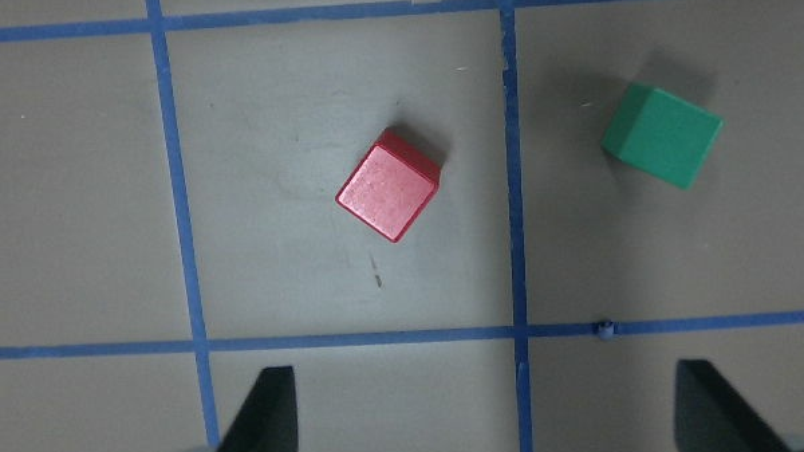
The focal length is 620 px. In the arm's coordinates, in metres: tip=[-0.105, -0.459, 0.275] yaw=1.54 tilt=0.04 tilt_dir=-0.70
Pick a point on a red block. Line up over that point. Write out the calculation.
Red block: at (394, 180)
Going straight down, the gripper lands at: (463, 174)
Error right in the picture ≈ -0.043 m
Error up in the picture ≈ 0.007 m
Picture right, in the arm's axes = (cos(yaw), sin(yaw)) = (cos(1.54), sin(1.54)) = (0.031, 1.000)
Picture up, in the arm's axes = (-sin(yaw), cos(yaw)) = (-1.000, 0.031)
Move = error right × picture right + error up × picture up = -0.043 × (0.031, 1.000) + 0.007 × (-1.000, 0.031) = (-0.008, -0.043) m
Goal = tip + move = (-0.105, -0.459) + (-0.008, -0.043) = (-0.113, -0.502) m
Length of the move = √((-0.008)² + (-0.043)²) = 0.044 m
Lined up before moving (within 0.02 m)? 0.044 ≥ 0.02, so no
